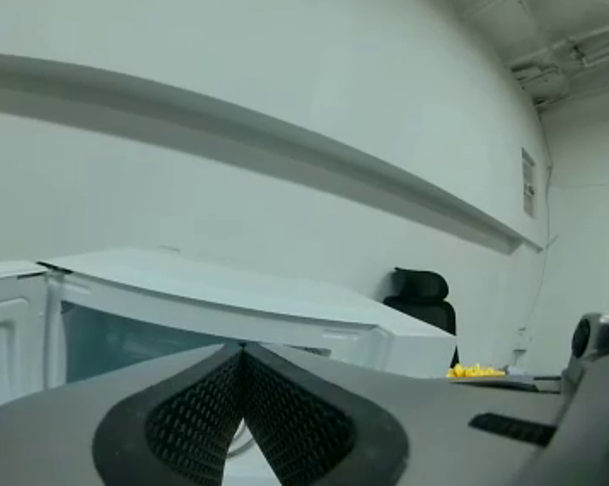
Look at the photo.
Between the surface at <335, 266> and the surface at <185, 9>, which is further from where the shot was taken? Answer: The surface at <335, 266>.
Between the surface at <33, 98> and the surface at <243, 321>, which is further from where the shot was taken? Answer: The surface at <33, 98>.
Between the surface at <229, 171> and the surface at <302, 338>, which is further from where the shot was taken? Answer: The surface at <229, 171>.
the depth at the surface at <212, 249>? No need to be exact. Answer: 34 in.
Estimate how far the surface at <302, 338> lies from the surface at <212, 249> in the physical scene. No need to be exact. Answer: 28 in.
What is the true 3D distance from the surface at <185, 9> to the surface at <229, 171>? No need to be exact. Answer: 24 in.
